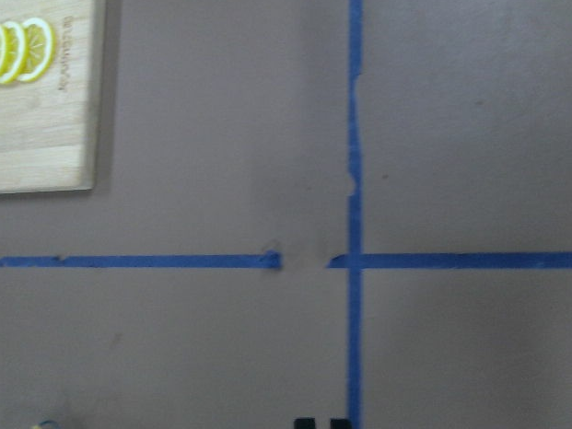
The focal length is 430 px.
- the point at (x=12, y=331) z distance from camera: 15in.
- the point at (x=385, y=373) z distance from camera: 11in.
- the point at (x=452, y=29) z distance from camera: 11in.
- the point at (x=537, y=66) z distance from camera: 11in.
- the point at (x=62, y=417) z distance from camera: 14in.
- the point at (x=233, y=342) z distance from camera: 13in.
